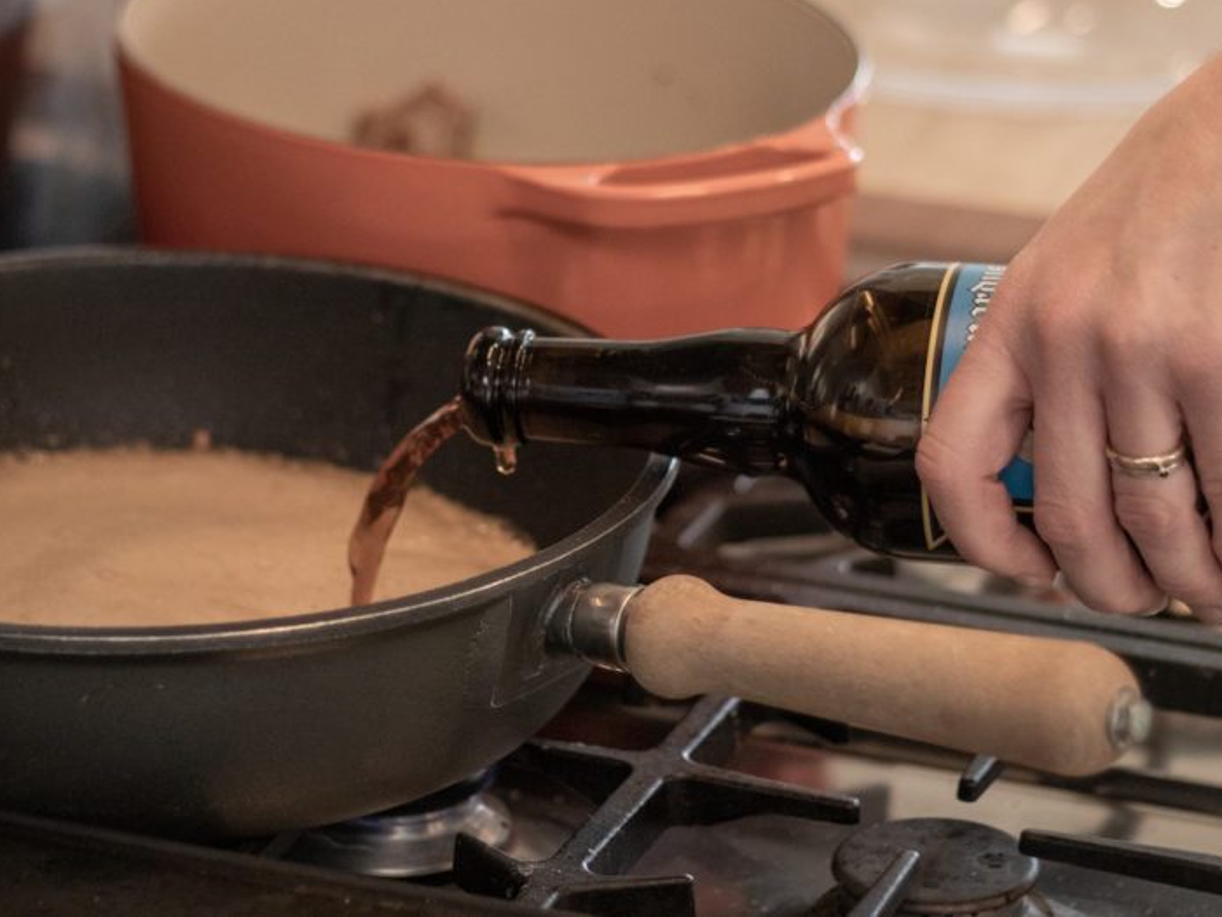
Comparing how far the orange cast iron pot and the frying pan near (215,685) are from the camera, the nearer is the frying pan.
The straight-line distance between the frying pan near (215,685) and the orange cast iron pot near (554,79) is 414 millimetres.
